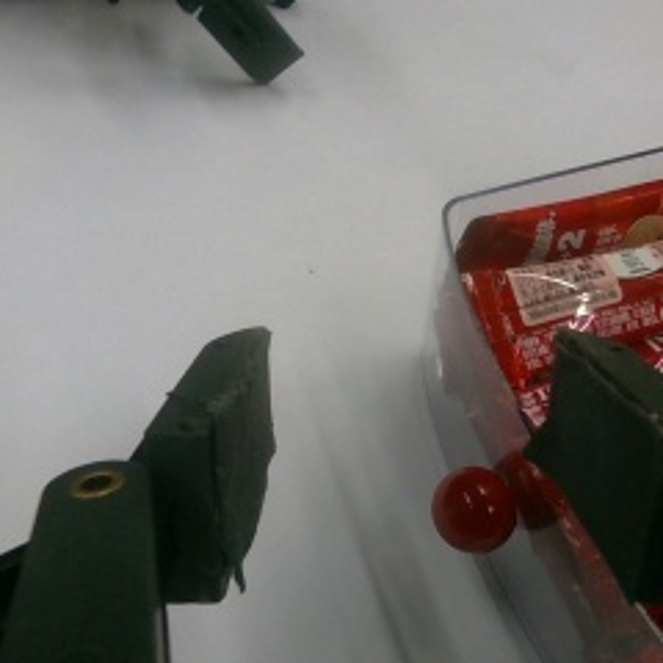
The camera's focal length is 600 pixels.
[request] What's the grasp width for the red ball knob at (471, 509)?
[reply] 1.6 cm.
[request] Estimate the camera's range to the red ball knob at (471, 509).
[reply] 11.8 cm.
